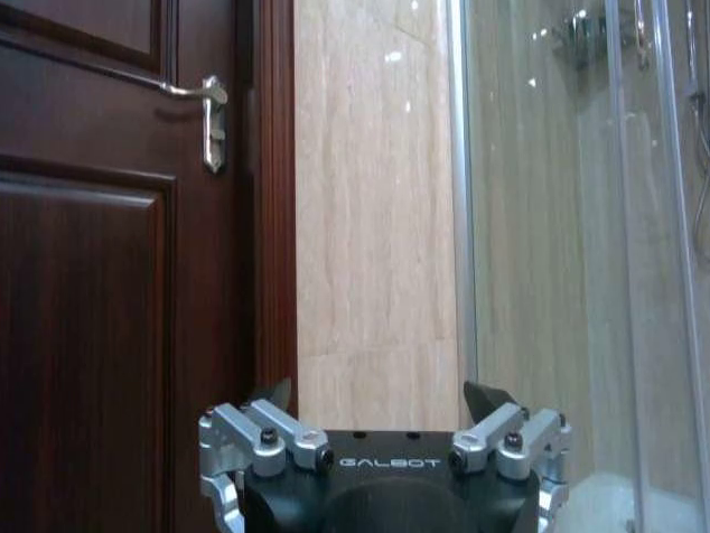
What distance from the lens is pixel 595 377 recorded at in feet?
2.38

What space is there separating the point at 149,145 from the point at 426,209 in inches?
24.42

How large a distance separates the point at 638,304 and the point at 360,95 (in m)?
0.65

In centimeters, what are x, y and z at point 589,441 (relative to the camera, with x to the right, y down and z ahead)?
(47.9, 26.9, 73.1)

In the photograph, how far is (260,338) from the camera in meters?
0.66

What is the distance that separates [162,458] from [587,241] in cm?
88.9

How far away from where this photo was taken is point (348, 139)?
802mm

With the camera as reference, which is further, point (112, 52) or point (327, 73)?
point (327, 73)

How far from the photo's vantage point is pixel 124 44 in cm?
65.6

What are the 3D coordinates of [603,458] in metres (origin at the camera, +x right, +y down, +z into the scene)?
(0.492, 0.286, 0.710)

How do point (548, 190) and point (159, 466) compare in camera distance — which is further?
point (548, 190)

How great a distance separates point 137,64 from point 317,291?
1.492 feet

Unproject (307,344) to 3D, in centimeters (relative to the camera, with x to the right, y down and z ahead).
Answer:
(-9.4, 11.5, 71.7)

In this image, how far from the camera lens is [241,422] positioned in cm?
15.8

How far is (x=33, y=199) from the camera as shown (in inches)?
22.67

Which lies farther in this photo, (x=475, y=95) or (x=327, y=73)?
(x=475, y=95)

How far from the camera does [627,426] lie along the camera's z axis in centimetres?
67.9

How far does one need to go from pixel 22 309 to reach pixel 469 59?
105.2 centimetres

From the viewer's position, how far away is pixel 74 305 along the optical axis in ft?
1.97

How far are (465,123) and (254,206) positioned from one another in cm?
61.3

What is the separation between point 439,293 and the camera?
3.098 ft
